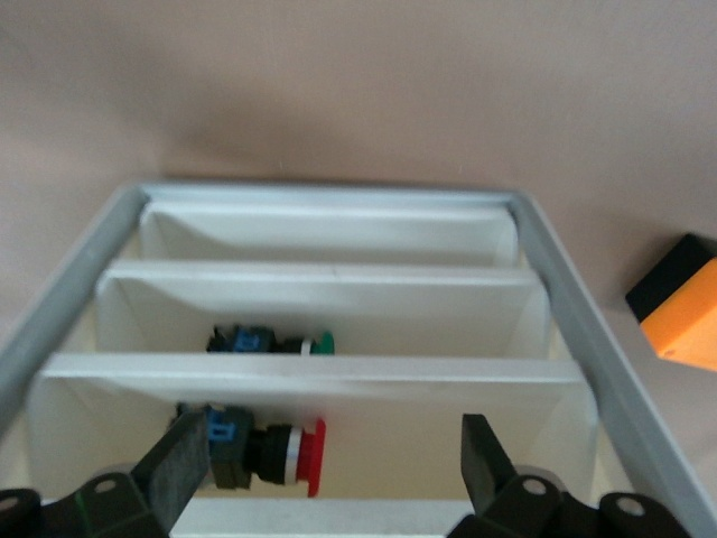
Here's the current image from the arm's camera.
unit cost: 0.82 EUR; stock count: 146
How distant is the red-capped button at (275, 453) from the point at (335, 377)? Reply in plain English.
Answer:
Close to 5.1 cm.
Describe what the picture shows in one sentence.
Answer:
A gripper is positioned over white compartments in a grey-edged frame, two of which hold push buttons with red and green caps, with an orange and black block off to the right.
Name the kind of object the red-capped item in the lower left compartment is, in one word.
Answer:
button
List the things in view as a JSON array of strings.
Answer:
["red push button", "green push button", "white compartments", "grey frame", "orange and black block", "black gripper fingers"]
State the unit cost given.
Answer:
0.82 EUR
